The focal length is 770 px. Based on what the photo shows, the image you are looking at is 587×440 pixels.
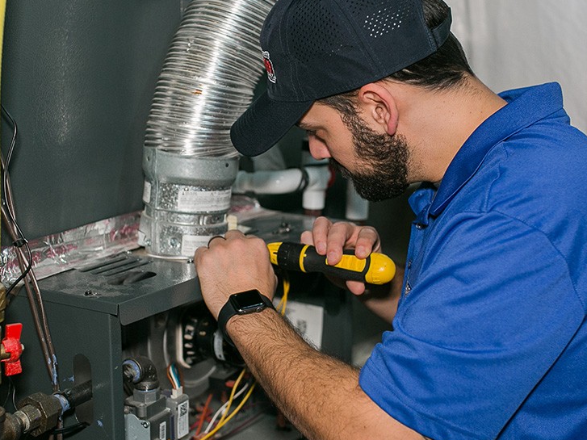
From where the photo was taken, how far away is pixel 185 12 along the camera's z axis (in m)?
1.27

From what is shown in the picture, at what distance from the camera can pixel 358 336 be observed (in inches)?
77.0

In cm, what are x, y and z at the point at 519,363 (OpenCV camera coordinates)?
(25, 16, 84)

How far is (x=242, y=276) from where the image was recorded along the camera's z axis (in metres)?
1.16

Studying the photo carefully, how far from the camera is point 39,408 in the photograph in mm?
1019

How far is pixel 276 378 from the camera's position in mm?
1005

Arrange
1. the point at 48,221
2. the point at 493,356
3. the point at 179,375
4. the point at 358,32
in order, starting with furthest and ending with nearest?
the point at 179,375, the point at 48,221, the point at 358,32, the point at 493,356

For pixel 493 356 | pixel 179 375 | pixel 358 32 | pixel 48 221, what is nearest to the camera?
pixel 493 356

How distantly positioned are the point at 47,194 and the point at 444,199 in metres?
0.60

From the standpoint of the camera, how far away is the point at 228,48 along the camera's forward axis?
1211mm

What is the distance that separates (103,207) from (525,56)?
0.84 metres

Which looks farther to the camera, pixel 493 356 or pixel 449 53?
pixel 449 53

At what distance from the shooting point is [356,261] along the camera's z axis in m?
1.24

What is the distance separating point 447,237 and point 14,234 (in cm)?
61

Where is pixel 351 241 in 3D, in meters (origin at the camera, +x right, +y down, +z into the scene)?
(0.10, 0.04, 1.35)

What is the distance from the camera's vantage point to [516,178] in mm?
903

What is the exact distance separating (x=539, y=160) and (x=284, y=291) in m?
0.63

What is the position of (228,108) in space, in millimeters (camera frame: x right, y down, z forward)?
(-104, -179, 1238)

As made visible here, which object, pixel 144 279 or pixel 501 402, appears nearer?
pixel 501 402

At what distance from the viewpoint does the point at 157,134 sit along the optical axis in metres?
1.23

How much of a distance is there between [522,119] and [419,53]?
0.16m

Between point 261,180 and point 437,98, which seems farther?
point 261,180

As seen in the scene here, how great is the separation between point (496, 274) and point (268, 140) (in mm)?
422
